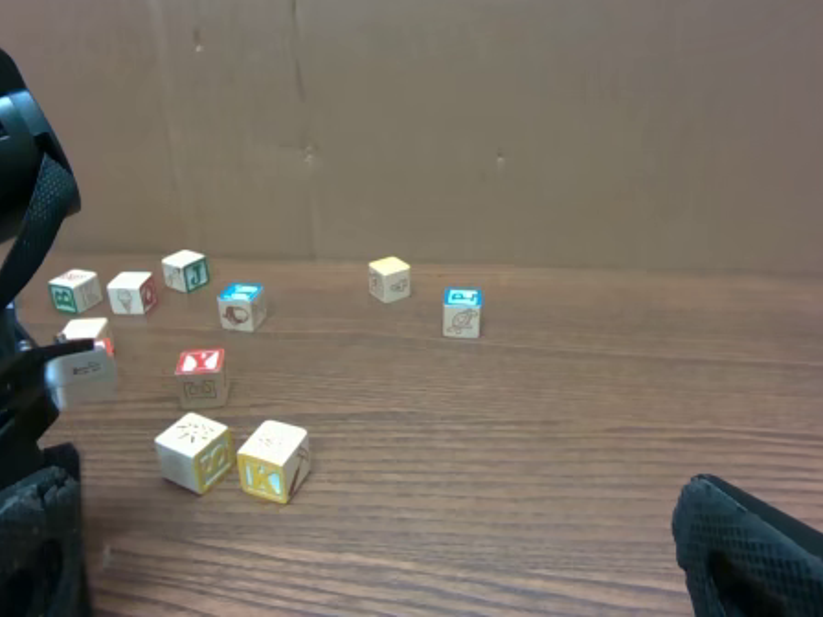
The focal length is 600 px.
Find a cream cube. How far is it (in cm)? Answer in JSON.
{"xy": [195, 443], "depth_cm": 33.5}
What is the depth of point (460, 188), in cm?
60.0
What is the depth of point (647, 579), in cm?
28.5
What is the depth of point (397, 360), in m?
0.46
